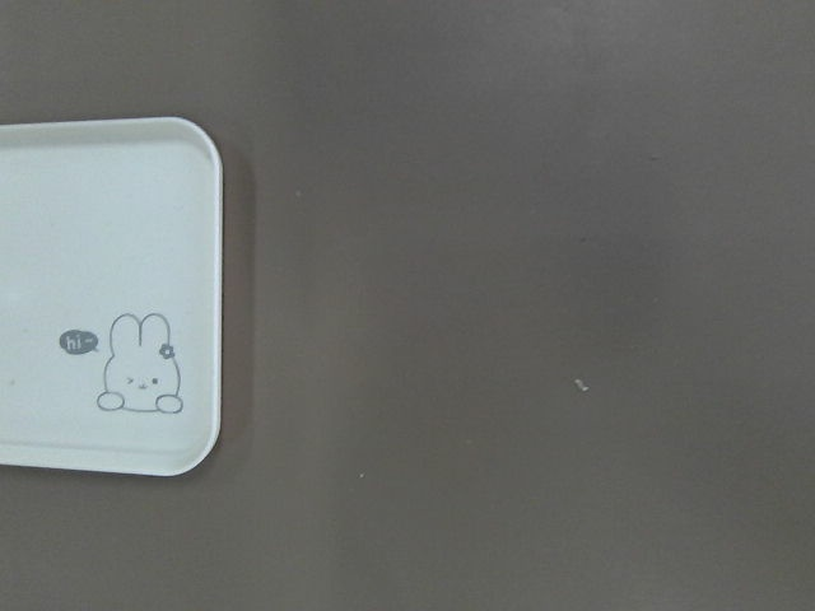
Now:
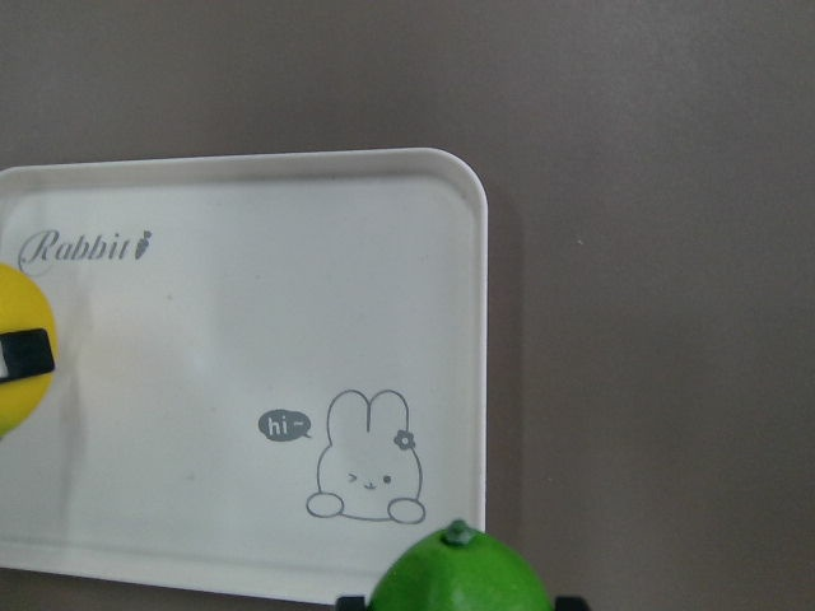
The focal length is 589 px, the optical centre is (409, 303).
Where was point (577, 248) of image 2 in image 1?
[293, 199]
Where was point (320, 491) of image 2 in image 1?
[107, 391]
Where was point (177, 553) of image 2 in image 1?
[6, 440]
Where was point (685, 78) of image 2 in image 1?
[377, 56]
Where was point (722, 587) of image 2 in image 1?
[387, 450]
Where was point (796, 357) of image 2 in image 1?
[445, 282]
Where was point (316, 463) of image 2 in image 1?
[103, 371]
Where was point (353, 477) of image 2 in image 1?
[130, 380]
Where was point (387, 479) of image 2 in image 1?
[155, 381]
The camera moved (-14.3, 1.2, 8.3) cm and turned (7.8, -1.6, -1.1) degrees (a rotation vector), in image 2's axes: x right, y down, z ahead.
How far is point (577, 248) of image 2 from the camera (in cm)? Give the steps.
Same point in image 1: (293, 199)
Lens distortion: small
Without the rotation = (293, 199) rotated by (-7.8, 1.6, 1.1) degrees = (313, 279)
Shift in x = 313 - 577 = -264 px
Pixels from centre = 313 - 409 = -96 px
Depth = (focal length · move right - pixels from centre · move ahead) / shift = (589 · (-14.3) - (-96) · 8.3) / (-264) = (-8422.7 - (-796.8)) / (-264) = -7625.9 / (-264) = 28.9 cm
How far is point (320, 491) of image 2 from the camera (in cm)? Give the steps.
Same point in image 1: (107, 391)
Lens distortion: small
Without the rotation = (107, 391) rotated by (-7.8, 1.6, 1.1) degrees = (117, 467)
Shift in x = 117 - 320 = -203 px
Pixels from centre = 117 - 409 = -292 px
Depth = (focal length · move right - pixels from centre · move ahead) / shift = (589 · (-14.3) - (-292) · 8.3) / (-203) = (-8422.7 - (-2423.6)) / (-203) = -5999.1 / (-203) = 29.6 cm
